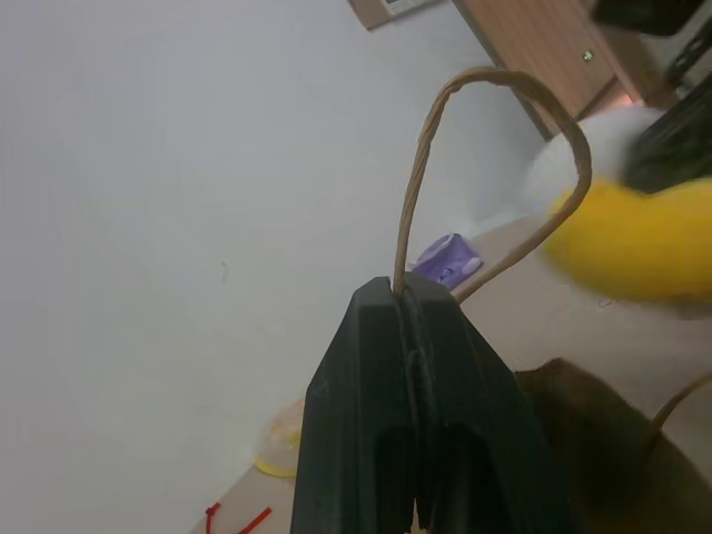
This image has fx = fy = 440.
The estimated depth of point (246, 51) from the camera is 80.4cm.
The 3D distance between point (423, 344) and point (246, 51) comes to 87.0cm.
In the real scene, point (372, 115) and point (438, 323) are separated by 88.1cm, point to point.
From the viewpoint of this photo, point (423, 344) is 6.8cm away.
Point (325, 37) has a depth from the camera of 87.9cm.
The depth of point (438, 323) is 7.2cm.
